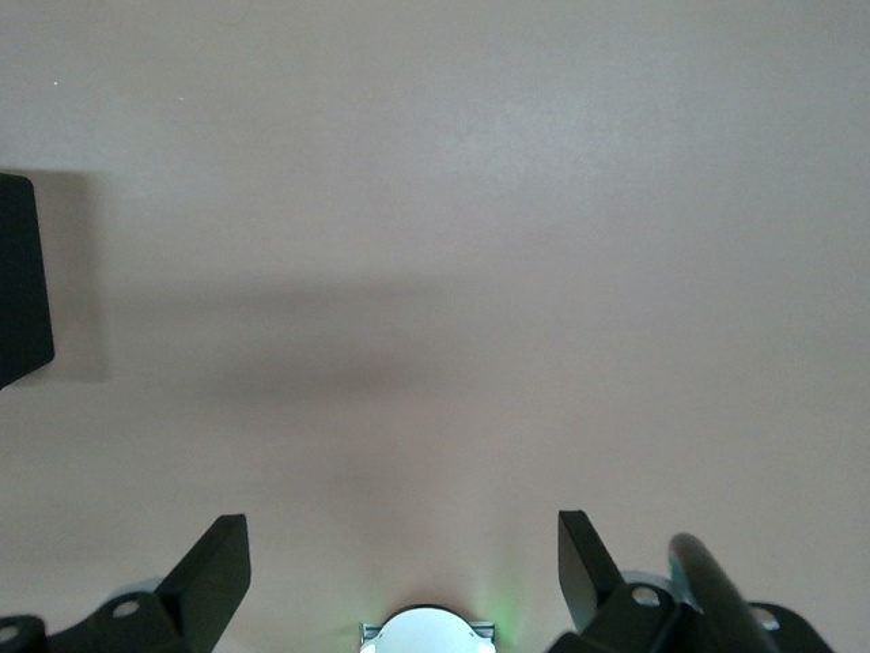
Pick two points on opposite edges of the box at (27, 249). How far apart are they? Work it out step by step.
Physical span ~ 22.1 cm
Edges: (27, 177), (27, 374)
Apparent span = 374 - 177 = 197 px
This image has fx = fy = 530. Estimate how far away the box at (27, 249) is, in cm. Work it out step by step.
Depth = focal length * physical span / apparent span = 530 * 22.1 / 197 = 59.5 cm
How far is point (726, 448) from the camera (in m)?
0.656
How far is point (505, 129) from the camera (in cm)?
57.2
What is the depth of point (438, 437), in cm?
66.5
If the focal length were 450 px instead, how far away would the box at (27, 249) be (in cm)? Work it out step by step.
Depth = focal length * physical span / apparent span = 450 * 22.1 / 197 = 50.5 cm
